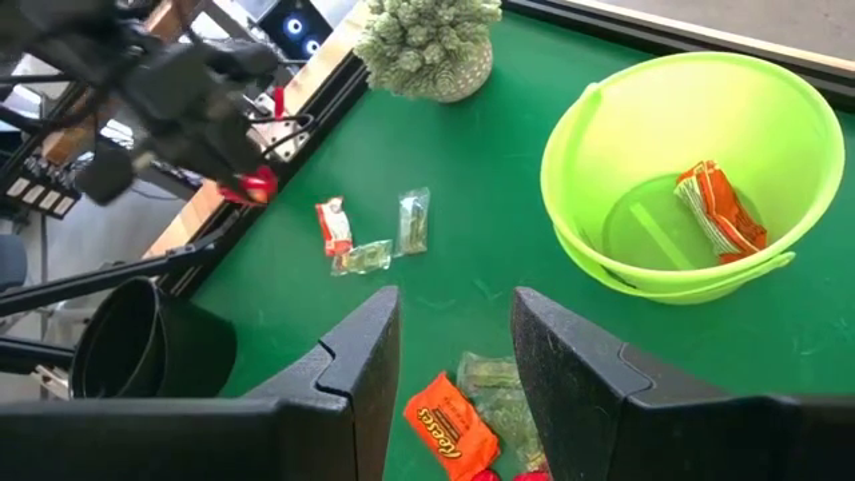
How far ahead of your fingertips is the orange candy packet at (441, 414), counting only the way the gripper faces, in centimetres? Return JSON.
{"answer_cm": 18.5}
